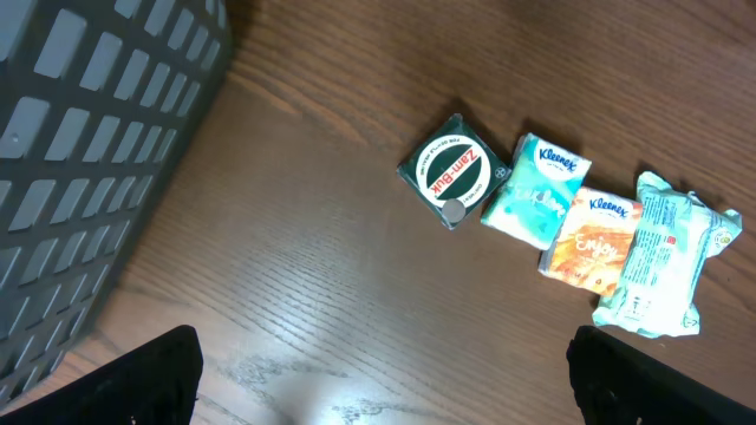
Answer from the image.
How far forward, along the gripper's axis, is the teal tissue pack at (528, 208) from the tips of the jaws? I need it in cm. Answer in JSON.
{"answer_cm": 18.3}

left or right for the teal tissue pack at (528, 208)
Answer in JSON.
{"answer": "right"}

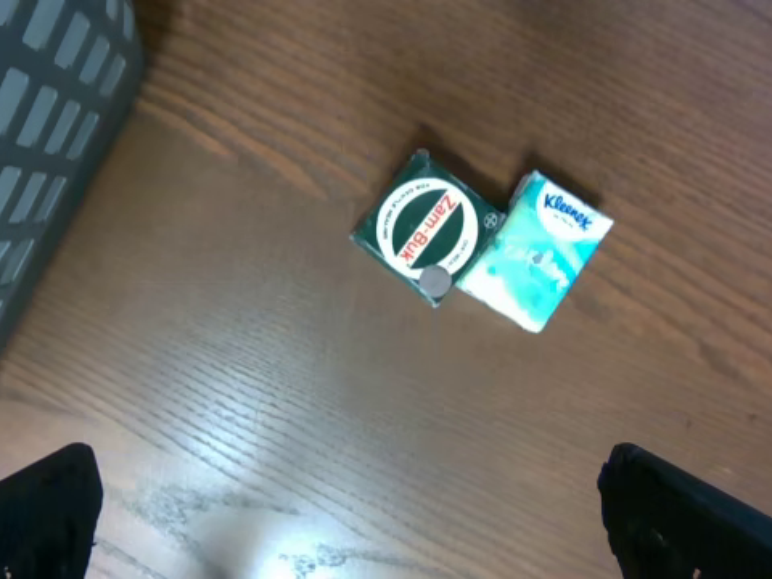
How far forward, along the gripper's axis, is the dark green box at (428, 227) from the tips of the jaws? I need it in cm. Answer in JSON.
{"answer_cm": 20.0}

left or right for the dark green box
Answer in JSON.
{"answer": "right"}

